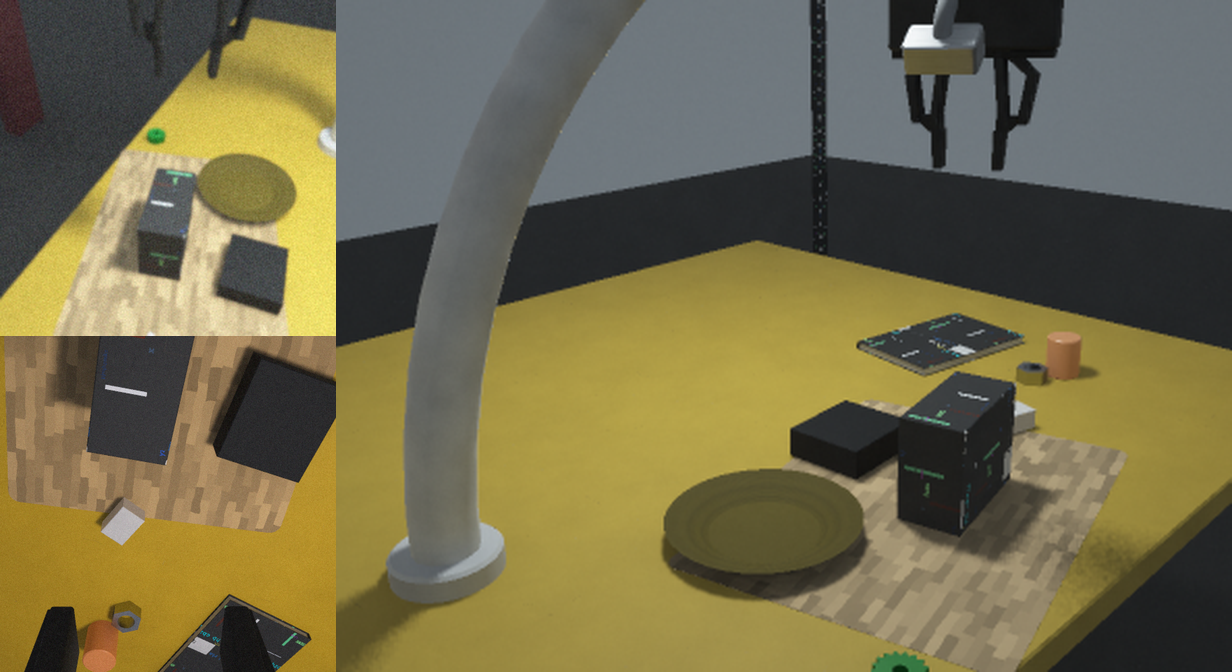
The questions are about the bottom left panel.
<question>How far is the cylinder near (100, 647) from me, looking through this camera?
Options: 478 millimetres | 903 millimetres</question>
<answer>478 millimetres</answer>
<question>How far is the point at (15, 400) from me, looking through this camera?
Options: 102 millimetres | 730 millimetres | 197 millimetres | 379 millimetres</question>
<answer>379 millimetres</answer>
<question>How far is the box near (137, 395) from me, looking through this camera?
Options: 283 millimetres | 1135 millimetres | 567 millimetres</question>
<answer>283 millimetres</answer>
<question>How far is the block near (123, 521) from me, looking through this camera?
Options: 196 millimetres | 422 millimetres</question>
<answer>422 millimetres</answer>
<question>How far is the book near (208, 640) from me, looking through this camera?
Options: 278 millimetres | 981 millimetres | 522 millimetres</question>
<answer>522 millimetres</answer>
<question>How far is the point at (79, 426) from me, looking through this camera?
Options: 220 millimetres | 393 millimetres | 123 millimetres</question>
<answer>393 millimetres</answer>
